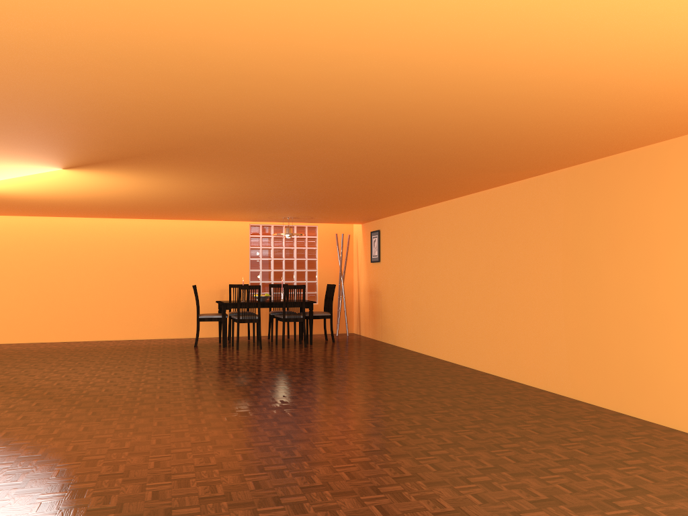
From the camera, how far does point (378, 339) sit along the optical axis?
27.7 feet

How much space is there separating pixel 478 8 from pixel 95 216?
710 cm

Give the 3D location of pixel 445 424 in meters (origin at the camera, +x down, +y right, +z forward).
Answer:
(1.01, 0.62, 3.62)

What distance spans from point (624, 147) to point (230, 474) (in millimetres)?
3035

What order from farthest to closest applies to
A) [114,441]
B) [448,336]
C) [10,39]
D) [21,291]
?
[21,291] > [448,336] > [114,441] > [10,39]

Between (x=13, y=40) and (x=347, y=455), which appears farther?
(x=347, y=455)

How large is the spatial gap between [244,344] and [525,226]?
4396 millimetres

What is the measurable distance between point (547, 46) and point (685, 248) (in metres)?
1.96

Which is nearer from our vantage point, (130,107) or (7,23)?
(7,23)

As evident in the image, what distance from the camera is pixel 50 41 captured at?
6.74 ft

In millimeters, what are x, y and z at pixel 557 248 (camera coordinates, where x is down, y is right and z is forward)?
(-70, 1638, 4574)

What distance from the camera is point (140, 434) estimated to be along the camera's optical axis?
11.2 ft

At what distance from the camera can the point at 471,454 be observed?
3.01 metres

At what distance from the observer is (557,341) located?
180 inches

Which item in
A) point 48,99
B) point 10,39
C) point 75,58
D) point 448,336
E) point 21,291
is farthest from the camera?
point 21,291

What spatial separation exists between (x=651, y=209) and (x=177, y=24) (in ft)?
9.99

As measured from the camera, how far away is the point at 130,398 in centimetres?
445

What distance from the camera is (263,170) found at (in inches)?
179

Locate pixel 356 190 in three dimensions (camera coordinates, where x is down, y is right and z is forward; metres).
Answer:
(-0.64, 0.12, 5.61)

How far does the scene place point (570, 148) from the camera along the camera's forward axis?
12.4 ft

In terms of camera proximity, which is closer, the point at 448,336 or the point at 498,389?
the point at 498,389

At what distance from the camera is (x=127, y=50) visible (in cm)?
214

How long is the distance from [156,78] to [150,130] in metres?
0.91
